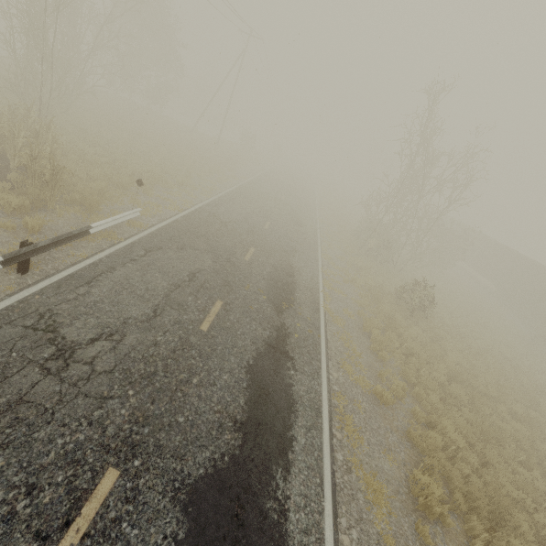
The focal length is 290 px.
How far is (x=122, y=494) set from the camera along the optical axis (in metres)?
4.11

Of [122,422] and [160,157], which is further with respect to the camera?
[160,157]

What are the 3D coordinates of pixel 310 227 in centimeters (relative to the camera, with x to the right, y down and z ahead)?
(278, -345, 2205)

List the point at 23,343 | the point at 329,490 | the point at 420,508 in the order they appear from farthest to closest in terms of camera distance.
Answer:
the point at 420,508
the point at 329,490
the point at 23,343

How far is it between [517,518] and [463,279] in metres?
31.7

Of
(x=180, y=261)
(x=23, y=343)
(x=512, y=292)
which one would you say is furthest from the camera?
(x=512, y=292)

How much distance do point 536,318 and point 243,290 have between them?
29134 millimetres

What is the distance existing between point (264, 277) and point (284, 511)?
7659 mm

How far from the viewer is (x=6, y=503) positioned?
3529 millimetres

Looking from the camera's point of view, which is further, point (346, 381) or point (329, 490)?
point (346, 381)

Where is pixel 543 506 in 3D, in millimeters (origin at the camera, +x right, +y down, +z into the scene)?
(7305, 6279, 8305)

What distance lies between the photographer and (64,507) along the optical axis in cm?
373

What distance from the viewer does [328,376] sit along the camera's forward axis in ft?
28.5

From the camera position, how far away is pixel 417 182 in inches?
732

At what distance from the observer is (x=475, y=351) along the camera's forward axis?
15831mm

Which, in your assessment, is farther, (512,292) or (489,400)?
(512,292)

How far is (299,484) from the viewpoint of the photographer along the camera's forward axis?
552 centimetres

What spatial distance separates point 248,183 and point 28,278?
67.6 feet

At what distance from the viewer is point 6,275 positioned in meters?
6.45

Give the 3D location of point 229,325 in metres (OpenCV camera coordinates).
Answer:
(-1.22, 1.45, 8.17)

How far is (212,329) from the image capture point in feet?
25.3
